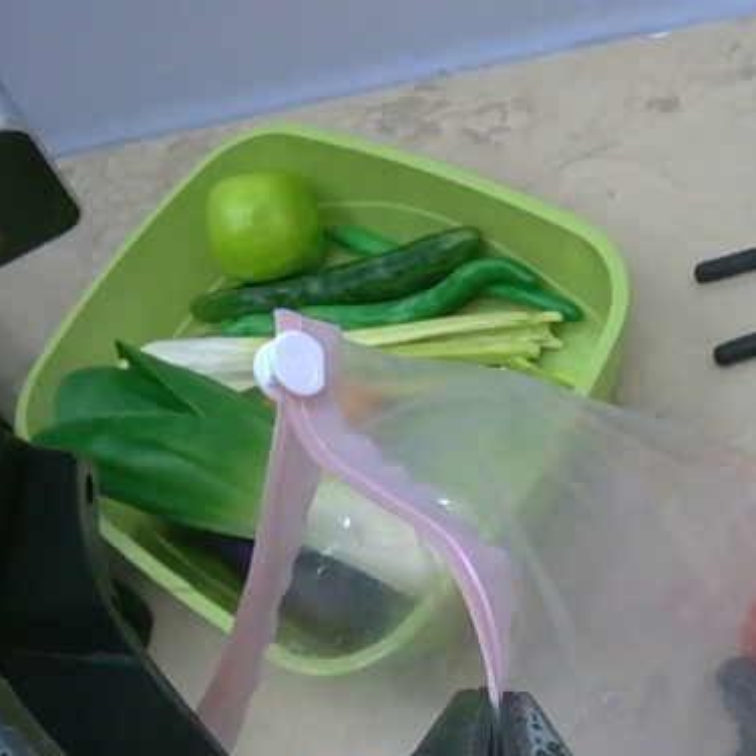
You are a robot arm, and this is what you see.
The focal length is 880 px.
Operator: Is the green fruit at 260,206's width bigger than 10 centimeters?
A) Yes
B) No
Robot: B) No
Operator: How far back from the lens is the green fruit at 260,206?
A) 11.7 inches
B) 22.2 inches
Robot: B) 22.2 inches
